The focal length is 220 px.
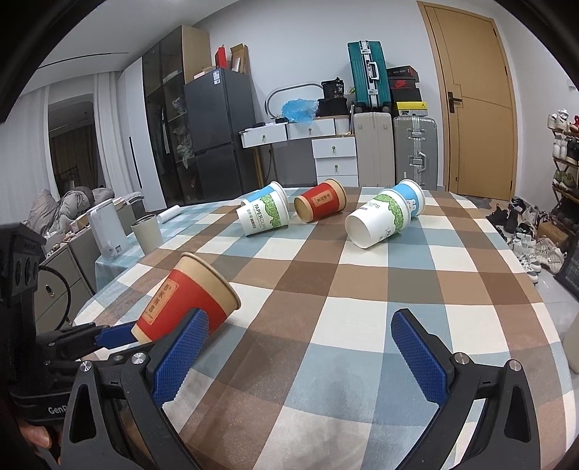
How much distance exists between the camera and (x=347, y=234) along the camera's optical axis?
36.3 centimetres

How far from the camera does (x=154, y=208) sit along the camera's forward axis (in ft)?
8.63

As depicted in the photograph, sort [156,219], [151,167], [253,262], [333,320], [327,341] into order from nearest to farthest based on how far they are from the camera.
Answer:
[327,341]
[333,320]
[253,262]
[156,219]
[151,167]

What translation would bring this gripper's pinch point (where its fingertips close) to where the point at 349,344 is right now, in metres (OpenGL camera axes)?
(0.043, -0.047, -0.050)

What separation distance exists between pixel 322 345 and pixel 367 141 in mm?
1688

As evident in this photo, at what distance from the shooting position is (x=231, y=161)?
1.89 metres

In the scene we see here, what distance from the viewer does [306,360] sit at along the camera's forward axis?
171 mm

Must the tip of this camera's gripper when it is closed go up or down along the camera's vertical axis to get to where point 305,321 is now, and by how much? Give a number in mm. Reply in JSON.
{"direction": "down", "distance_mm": 34}

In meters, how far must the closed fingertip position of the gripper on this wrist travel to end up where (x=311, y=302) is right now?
0.11

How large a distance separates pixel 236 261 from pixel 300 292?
0.438 feet

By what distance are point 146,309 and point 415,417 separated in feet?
0.72

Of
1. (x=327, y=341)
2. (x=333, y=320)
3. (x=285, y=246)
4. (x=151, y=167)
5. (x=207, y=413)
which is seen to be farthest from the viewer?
(x=151, y=167)

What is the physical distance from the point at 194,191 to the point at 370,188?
2.33m

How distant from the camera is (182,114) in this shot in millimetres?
1878

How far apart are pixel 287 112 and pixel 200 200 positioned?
56.82 inches

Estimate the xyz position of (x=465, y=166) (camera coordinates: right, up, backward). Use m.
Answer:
(1.686, 0.847, -1.666)

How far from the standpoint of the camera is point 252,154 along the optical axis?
82.19 inches

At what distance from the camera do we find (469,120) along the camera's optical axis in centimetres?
142.3

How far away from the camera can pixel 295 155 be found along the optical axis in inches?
84.16

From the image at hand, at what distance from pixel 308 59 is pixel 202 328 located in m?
2.46

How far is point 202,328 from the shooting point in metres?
0.10

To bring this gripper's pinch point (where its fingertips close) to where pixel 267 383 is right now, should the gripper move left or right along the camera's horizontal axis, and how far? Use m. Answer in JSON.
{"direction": "left", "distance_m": 0.027}

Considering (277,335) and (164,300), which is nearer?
(164,300)

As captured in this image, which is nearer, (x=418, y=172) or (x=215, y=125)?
(x=418, y=172)

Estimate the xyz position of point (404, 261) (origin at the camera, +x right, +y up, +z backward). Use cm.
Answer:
(13.9, -1.6, -27.4)

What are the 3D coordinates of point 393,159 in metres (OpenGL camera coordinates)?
(0.729, 0.702, -1.508)

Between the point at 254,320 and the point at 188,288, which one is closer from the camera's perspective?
the point at 188,288
